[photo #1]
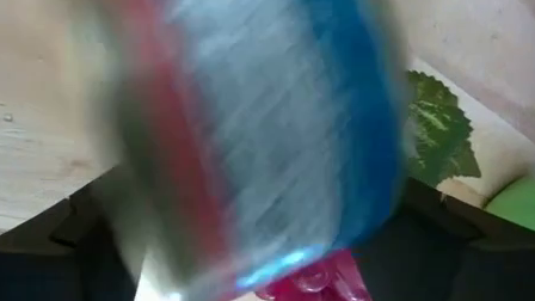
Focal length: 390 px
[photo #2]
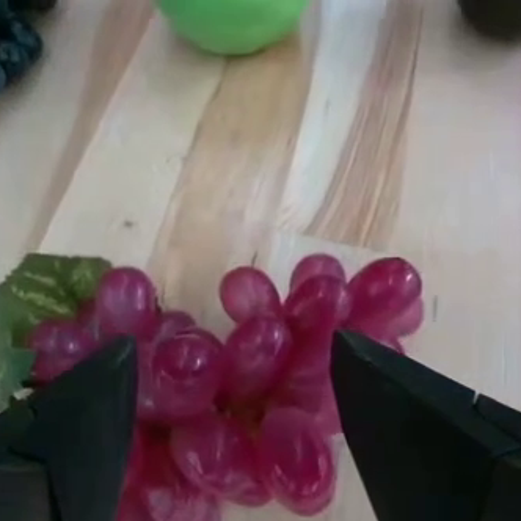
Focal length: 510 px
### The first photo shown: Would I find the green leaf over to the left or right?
Right.

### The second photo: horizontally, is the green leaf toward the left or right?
Left.

